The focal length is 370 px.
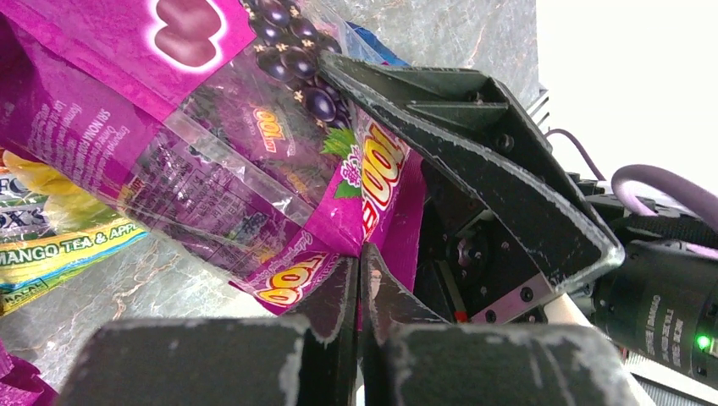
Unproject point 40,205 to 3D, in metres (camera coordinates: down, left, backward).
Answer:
(0.000, 0.133, -0.148)

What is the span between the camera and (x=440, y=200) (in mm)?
180

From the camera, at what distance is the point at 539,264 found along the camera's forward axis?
0.398 ft

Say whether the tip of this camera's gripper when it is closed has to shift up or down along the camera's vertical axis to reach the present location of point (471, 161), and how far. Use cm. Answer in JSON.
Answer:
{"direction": "up", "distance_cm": 3.4}

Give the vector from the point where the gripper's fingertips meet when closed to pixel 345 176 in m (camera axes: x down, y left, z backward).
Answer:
(-0.029, 0.005, 0.012)

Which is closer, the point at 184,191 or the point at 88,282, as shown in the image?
the point at 184,191

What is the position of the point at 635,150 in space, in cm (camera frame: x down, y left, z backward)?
(-9.3, -46.9, -62.9)

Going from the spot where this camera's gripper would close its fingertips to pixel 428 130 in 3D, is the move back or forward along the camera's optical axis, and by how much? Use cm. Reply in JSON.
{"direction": "back", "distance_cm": 1.9}

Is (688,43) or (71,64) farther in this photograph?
(688,43)

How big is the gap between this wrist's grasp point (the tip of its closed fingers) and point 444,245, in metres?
0.06

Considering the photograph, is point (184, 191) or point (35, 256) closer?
point (184, 191)

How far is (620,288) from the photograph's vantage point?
0.16 m

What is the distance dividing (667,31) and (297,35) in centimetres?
62.7

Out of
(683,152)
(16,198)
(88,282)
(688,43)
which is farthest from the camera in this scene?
(683,152)

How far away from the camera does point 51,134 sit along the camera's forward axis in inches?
4.33

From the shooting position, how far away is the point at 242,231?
0.407 ft

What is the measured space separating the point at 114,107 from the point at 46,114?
0.02 metres

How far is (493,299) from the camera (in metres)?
0.16

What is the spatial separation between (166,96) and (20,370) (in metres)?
0.15

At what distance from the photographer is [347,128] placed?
14.4 cm

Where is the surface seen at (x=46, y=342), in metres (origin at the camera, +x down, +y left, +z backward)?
(0.070, 0.159, -0.182)

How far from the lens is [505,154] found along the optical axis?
0.490 ft

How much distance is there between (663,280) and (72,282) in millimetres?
274

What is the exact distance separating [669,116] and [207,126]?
0.71m

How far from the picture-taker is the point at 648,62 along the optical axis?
0.55m

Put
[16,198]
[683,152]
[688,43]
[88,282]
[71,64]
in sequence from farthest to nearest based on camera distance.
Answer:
[683,152] → [688,43] → [88,282] → [16,198] → [71,64]

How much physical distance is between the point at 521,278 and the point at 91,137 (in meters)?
0.16
